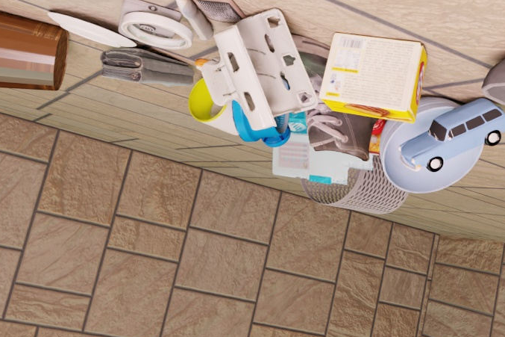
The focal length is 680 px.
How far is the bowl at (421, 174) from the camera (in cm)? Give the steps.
Opposite edges: (380, 160), (459, 104)
True size: about 13.8 cm
Size in pixels = sqrt((459 - 380)^2 + (160 - 104)^2) = 97 px
Depth = focal length * true size / size in pixels = 680 * 13.8 / 97 = 96.7 cm
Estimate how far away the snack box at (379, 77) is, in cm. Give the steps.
Opposite edges: (325, 67), (422, 83)
True size: about 11.4 cm
Size in pixels = sqrt((422 - 325)^2 + (83 - 67)^2) = 98 px
Depth = focal length * true size / size in pixels = 680 * 11.4 / 98 = 79.1 cm
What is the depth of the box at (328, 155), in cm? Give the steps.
Opposite edges: (272, 156), (371, 156)
True size: about 18.7 cm
Size in pixels = 371 - 272 = 99 px
Depth = focal length * true size / size in pixels = 680 * 18.7 / 99 = 128.4 cm
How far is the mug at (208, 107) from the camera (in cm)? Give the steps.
Opposite edges: (189, 93), (238, 133)
True size: about 11.1 cm
Size in pixels = sqrt((238 - 189)^2 + (133 - 93)^2) = 63 px
Depth = focal length * true size / size in pixels = 680 * 11.1 / 63 = 119.8 cm
